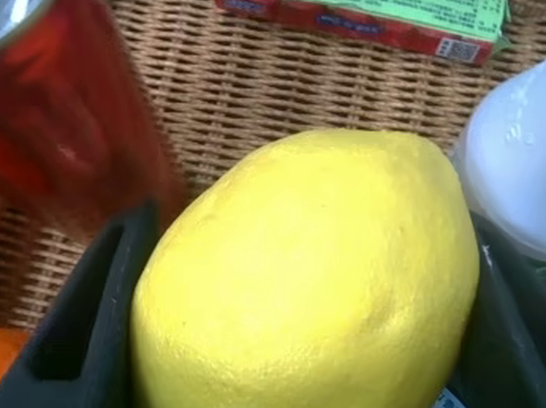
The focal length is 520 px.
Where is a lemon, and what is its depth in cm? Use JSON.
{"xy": [306, 293], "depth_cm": 7.9}
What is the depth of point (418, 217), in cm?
8.8
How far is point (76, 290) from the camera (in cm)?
9.7
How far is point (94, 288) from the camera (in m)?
0.100
